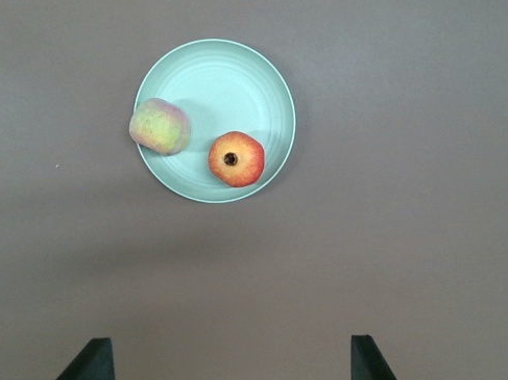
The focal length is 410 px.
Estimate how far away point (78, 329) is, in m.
0.63
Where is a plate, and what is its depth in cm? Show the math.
Location: (230, 90)
Edges: (209, 40), (222, 202)
Span in pixels = √((222 − 209)² + (202 − 40)²) = 163 px
Actual span ≈ 22.2 cm
Distance = focal length × actual span ÷ span in pixels = 410 × 22.2 ÷ 163 = 55.8 cm
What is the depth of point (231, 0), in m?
0.55
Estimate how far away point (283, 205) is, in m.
0.60
